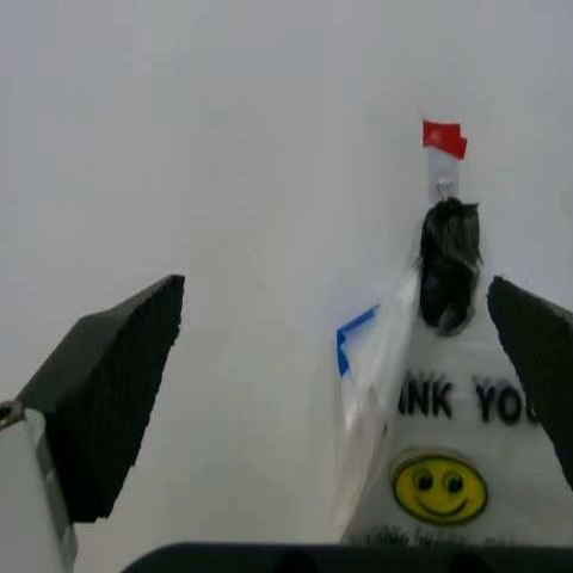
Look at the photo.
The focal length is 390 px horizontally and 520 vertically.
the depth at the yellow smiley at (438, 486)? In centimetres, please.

47.3 cm

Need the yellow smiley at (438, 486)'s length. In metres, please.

0.110 m

